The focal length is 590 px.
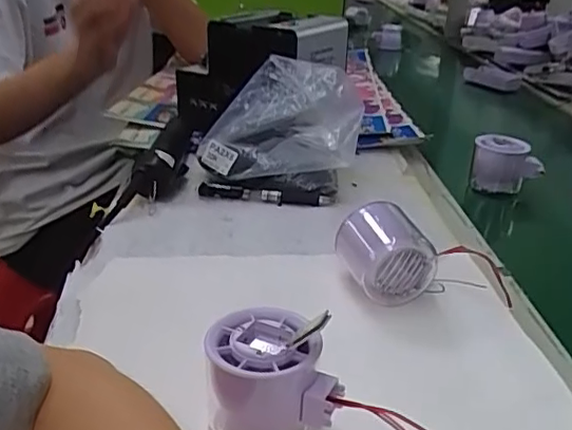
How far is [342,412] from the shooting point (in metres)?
0.309

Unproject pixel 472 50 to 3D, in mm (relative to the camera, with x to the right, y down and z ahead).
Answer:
(426, -377, 1361)

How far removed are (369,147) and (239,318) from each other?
18.18 inches

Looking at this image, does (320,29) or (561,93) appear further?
(561,93)

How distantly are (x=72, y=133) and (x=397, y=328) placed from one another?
2.553 feet

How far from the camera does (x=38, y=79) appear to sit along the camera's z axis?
0.761m

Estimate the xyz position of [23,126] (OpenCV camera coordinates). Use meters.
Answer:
(-0.348, -0.118, 0.793)

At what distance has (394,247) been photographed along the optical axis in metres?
0.405

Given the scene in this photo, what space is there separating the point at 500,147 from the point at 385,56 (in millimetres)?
870

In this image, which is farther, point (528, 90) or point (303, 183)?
point (528, 90)

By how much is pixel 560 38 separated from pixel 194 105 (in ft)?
2.355

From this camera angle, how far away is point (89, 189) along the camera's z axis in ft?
3.195

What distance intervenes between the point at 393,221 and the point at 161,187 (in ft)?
0.794

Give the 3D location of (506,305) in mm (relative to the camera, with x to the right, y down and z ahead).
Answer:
(154, 64, 416)

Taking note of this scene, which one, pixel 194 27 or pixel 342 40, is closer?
pixel 342 40

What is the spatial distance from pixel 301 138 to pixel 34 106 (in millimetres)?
385

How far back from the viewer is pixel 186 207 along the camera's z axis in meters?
0.552

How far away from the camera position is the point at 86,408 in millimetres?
254

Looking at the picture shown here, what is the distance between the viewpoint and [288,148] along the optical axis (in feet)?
2.014

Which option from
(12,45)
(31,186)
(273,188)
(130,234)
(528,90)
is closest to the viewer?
(130,234)

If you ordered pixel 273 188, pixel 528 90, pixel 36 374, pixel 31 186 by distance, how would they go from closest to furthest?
1. pixel 36 374
2. pixel 273 188
3. pixel 31 186
4. pixel 528 90

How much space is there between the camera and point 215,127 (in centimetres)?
63.1

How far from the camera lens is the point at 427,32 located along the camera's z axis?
75.69 inches
